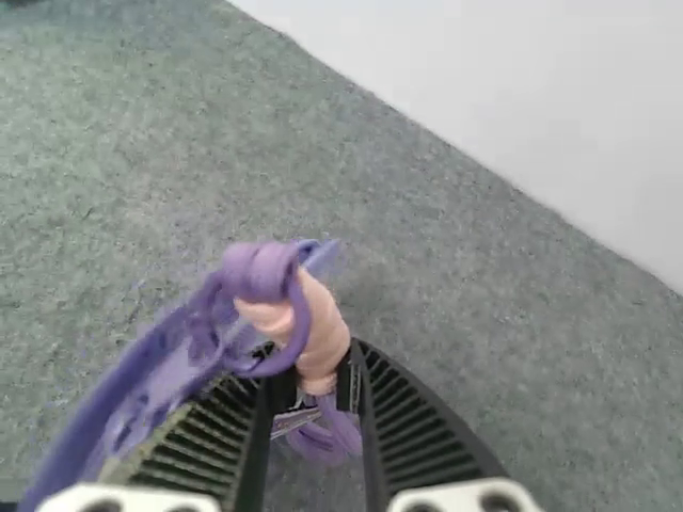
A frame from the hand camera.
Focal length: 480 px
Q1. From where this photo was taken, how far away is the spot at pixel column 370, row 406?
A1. 0.101 m.

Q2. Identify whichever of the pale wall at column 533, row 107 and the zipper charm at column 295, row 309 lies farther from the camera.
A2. The pale wall.

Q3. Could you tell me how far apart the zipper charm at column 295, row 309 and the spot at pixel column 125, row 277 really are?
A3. 0.292 m.

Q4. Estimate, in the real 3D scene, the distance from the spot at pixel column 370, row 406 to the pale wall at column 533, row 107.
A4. 0.383 m.

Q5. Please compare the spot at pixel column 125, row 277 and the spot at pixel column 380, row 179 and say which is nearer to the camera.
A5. The spot at pixel column 125, row 277.

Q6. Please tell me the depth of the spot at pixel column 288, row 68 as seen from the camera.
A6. 0.479 m.

